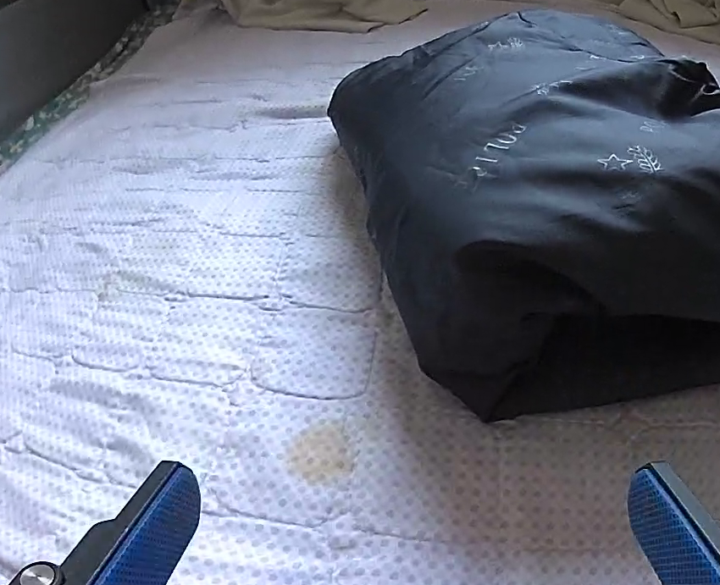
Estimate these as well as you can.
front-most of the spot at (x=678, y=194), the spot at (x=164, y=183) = The spot at (x=678, y=194).
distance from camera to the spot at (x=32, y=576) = 6.5 centimetres.
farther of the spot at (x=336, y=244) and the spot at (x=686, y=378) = The spot at (x=336, y=244).
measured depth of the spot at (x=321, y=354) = 30.0 centimetres.
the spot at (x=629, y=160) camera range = 20.0 centimetres.
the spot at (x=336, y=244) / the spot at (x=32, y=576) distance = 32.2 centimetres.
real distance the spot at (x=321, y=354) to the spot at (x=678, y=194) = 20.8 centimetres.
